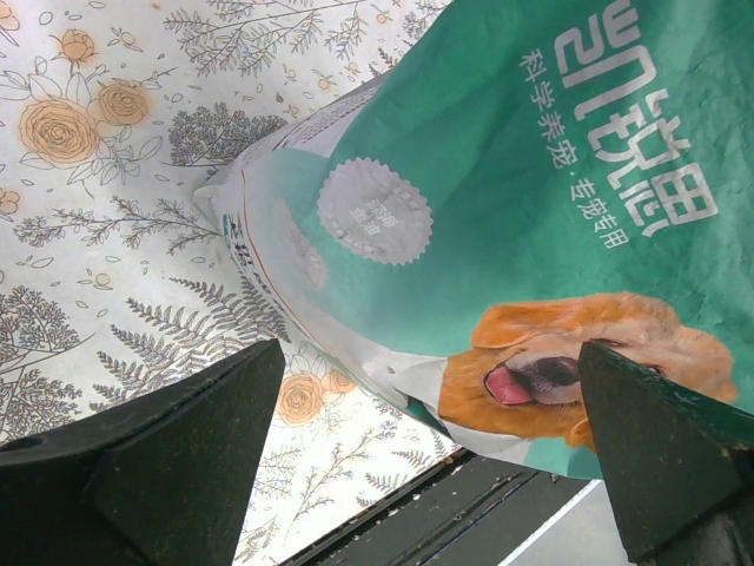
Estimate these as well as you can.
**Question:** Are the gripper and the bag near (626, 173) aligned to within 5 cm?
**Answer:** No.

